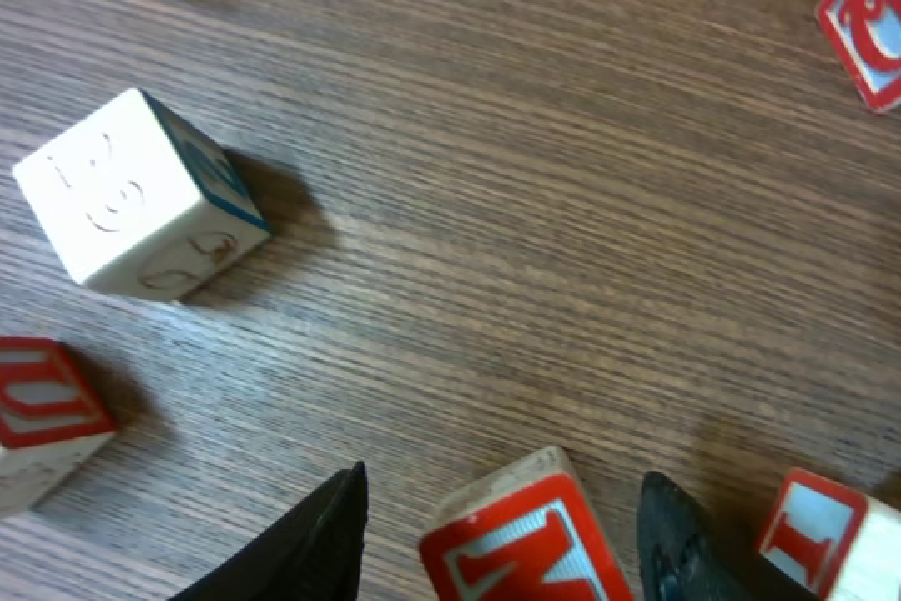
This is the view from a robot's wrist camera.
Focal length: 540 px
- Is there more horizontal room between the red-lettered cube @ <841, 535> and the left edge of the photo than between it and the right edge?
- Yes.
- Starting from the middle of the photo, should the arm slide right or left to avoid the white cube @ <142, 192>?
- Right.
- To wedge a folded napkin into the gap between the red-lettered cube @ <841, 535> and the white cube @ <142, 192>, which side of the white cube @ <142, 192> should it go against, from the camera's view: right or left?
- Right.
